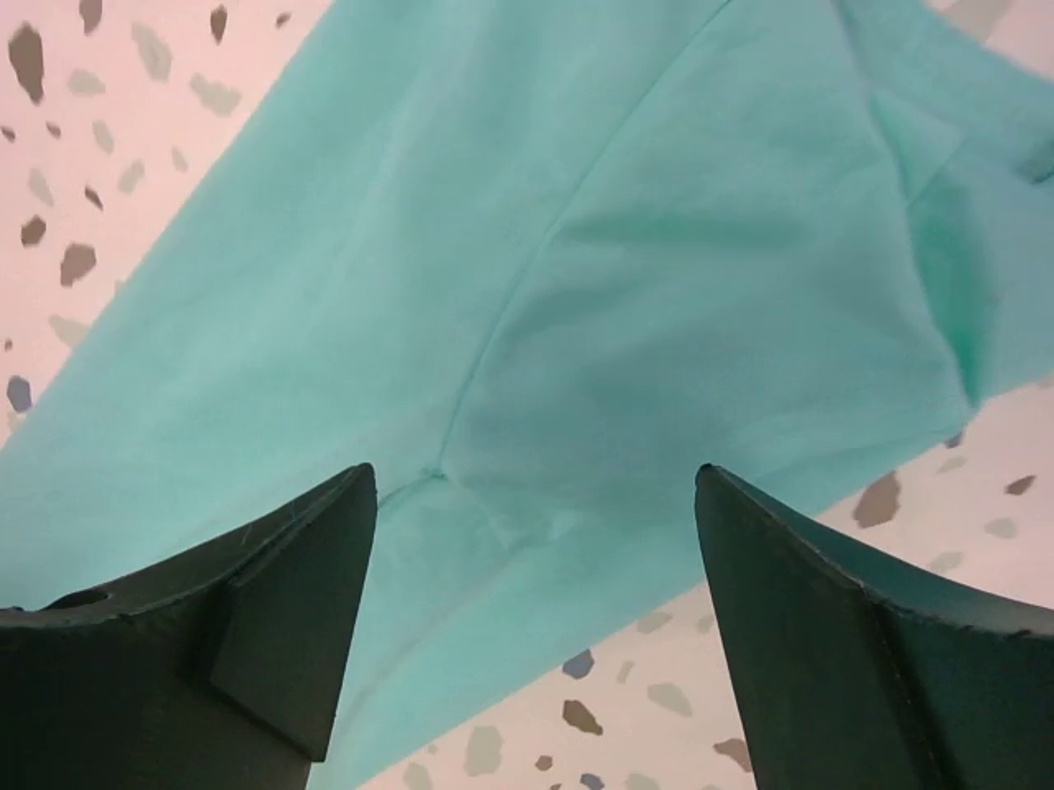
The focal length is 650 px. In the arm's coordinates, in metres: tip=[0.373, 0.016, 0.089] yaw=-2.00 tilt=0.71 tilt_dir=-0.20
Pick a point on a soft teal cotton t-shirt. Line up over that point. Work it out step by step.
Soft teal cotton t-shirt: pixel (539, 255)
Spot straight below the gripper: (580, 413)
Error right in the picture ~ -0.013 m
Error up in the picture ~ 0.053 m
Picture right, in the arm's axes = (cos(yaw), sin(yaw)) = (cos(-2.00), sin(-2.00)) = (-0.416, -0.909)
Picture up, in the arm's axes = (-sin(yaw), cos(yaw)) = (0.909, -0.416)
Move = error right * picture right + error up * picture up = -0.013 * (-0.416, -0.909) + 0.053 * (0.909, -0.416) = (0.054, -0.010) m
Goal = tip + move = (0.373, 0.016) + (0.054, -0.010) = (0.427, 0.006) m
Distance to move = sqrt(0.054**2 + (-0.010)**2) = 0.055 m
Lined up before the move (within 0.02 m)? 0.055 >= 0.02, so no
